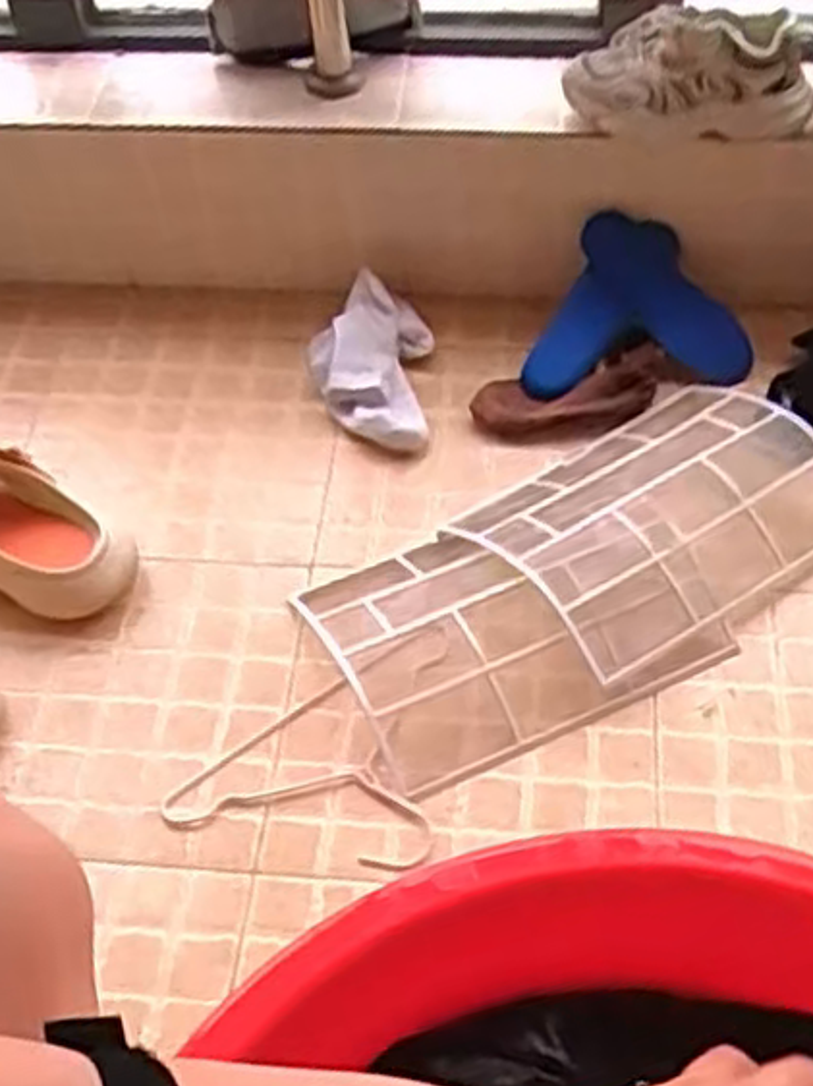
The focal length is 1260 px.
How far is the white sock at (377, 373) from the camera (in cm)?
125.8
